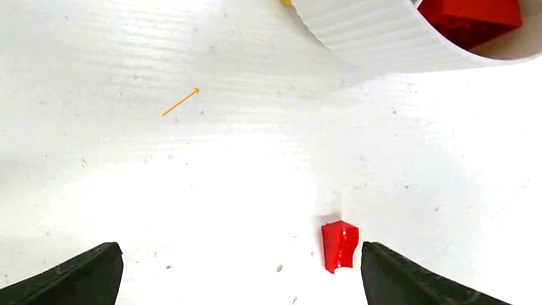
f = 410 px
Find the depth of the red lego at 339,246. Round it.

Roughly 26cm from the viewpoint.

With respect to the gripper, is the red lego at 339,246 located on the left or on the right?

Easy: right.

